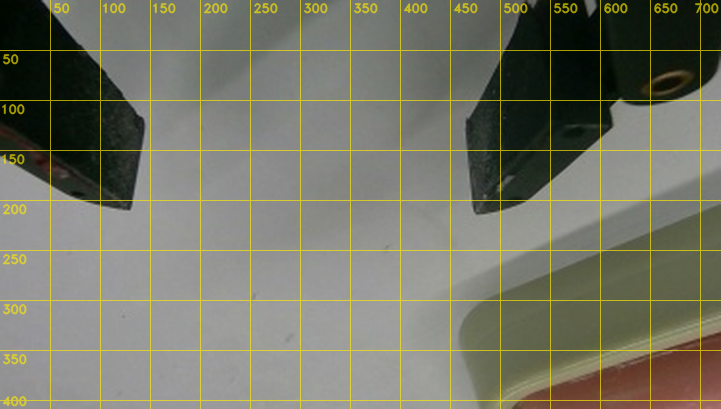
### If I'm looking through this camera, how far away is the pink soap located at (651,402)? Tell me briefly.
Maybe 0.106 meters.

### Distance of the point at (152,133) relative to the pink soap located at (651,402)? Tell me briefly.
Just about 0.151 meters.

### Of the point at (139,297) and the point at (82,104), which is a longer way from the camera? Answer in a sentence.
I think the point at (139,297).

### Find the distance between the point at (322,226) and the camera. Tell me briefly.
0.133 meters or so.

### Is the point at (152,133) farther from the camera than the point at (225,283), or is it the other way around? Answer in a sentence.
The point at (225,283) is deeper.

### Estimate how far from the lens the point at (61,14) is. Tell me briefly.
Approximately 0.106 meters.

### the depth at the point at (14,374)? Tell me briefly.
0.177 meters or so.

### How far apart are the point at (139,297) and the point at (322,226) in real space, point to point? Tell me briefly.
roughly 0.076 meters

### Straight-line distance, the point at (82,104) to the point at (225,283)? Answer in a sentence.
That's roughly 0.084 meters.

